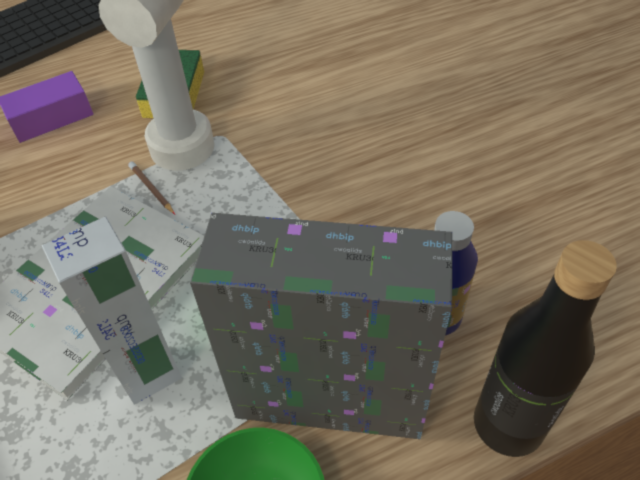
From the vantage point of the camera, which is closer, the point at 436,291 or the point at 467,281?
the point at 436,291

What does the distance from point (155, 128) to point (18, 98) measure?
18.1 centimetres

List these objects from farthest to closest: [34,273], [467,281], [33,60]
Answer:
[33,60] > [34,273] > [467,281]

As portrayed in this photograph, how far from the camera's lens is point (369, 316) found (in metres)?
0.403

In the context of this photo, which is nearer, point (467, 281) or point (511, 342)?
point (511, 342)

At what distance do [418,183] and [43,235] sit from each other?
409 millimetres

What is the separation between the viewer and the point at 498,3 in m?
0.935

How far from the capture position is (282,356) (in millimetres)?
460

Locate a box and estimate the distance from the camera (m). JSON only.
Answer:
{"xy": [113, 307], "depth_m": 0.469}

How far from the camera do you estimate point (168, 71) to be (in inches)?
25.95

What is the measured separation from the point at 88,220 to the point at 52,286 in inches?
3.33

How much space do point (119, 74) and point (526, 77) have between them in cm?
52.9

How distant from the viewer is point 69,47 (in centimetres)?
90.4

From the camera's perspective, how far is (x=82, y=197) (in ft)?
2.392

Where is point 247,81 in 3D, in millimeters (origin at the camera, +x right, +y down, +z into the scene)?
(-94, -205, 845)

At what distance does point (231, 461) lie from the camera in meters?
0.531

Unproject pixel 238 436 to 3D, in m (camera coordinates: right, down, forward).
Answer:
(-0.066, 0.159, 0.530)

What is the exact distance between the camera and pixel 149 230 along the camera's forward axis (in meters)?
0.673

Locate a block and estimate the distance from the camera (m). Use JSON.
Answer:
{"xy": [45, 106], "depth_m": 0.771}
